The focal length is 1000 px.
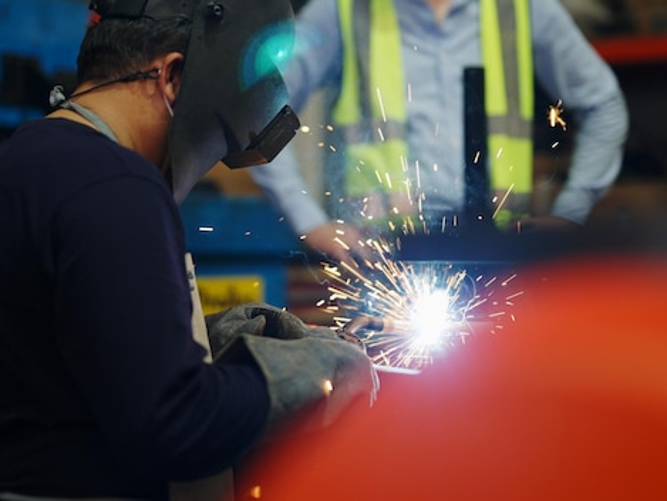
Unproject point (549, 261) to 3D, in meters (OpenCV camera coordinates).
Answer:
(0.35, 0.02, 1.63)

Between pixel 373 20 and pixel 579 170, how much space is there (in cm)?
72

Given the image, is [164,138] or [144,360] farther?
[164,138]

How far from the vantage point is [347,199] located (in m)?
2.05

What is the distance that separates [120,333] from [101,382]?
0.06m

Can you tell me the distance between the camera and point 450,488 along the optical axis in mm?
1488

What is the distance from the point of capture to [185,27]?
1.30m

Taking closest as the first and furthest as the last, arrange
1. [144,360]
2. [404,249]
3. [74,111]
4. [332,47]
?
[144,360]
[74,111]
[404,249]
[332,47]

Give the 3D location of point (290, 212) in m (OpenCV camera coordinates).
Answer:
(-0.11, -0.10, 2.56)

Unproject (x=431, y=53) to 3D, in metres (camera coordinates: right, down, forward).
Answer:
(0.28, -0.56, 2.84)

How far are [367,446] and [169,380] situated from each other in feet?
1.65

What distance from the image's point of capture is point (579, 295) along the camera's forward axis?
1.82m

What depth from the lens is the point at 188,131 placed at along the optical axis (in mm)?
1324

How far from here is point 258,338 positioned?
1.28 metres

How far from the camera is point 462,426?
1.49m

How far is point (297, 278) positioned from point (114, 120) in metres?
2.21

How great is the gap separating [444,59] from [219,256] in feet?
3.13

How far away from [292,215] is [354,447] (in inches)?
44.6

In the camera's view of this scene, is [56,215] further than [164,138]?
No

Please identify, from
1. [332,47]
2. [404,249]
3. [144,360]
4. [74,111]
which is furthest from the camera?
[332,47]

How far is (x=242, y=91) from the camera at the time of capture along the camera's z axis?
1.39m

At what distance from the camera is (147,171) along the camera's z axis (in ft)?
3.78

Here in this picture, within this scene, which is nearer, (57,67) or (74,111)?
(74,111)
